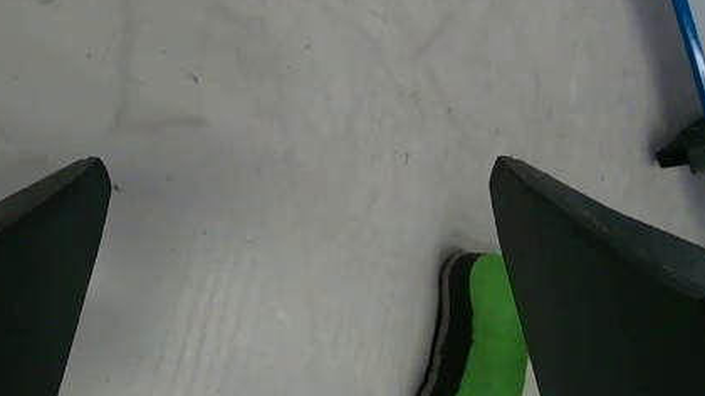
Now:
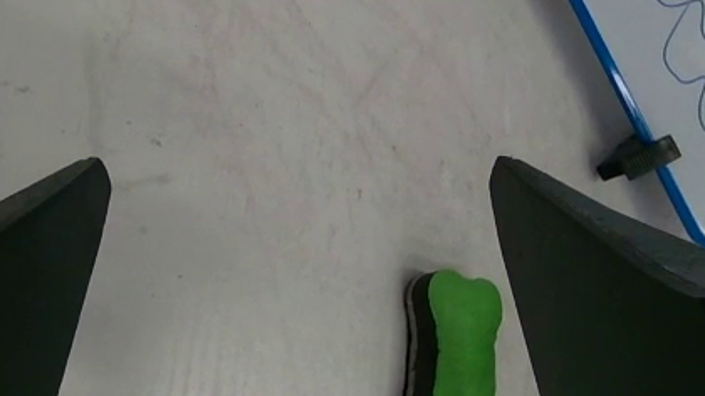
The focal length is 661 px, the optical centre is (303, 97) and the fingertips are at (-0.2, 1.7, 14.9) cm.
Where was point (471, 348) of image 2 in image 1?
[505, 339]
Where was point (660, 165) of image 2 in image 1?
out of view
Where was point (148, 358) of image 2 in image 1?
[161, 319]
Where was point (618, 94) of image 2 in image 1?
[696, 77]
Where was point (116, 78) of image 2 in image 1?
out of view
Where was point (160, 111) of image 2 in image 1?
[200, 42]
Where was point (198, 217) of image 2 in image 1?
[231, 168]
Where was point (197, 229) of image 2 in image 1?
[228, 181]
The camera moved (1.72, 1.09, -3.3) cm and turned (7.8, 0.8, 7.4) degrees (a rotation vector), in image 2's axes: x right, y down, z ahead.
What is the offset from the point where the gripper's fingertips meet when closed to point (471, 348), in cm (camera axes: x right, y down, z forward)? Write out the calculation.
In image 1: (505, 339)
Lens distortion: small
Corrected for the turn = (505, 339) rotated by (-7.8, -0.8, -7.4) degrees = (544, 416)
Parallax in x = 544 - 471 = 73 px
Pixels from centre = 544 - 303 = 241 px
Depth = (focal length * move right - pixels from centre * move ahead) / parallax = (661 * 1.72 - 241 * (-3.3)) / 73 = (1136.92 - (-795.3)) / 73 = 1932.22 / 73 = 26.5 cm
Right of the camera = (x - centre x) * depth / focal length = (471 - 303) * 26.5 / 661 = 6.7 cm
Down from the camera = (y - centre y) * depth / focal length = (348 - 97) * 26.5 / 661 = 10.1 cm
From the fingertips = (right, down, depth) - fingertips = (6.7, 10.1, 26.5) - (-0.2, 1.7, 14.9) = (6.9, 8.4, 11.6) cm
Would the fingertips close on that exact spot? no
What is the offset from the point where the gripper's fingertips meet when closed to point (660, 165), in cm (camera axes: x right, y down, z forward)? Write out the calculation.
In image 1: out of view, so can't triangulate
Depth ≈ 33.6 cm
Right of the camera ≈ 18.4 cm
Down from the camera ≈ 3.5 cm
From the fingertips = (right, down, depth) - fingertips = (18.4, 3.5, 33.6) - (-0.2, 1.7, 14.9) = (18.6, 1.8, 18.7) cm
Would the fingertips close on that exact spot? no
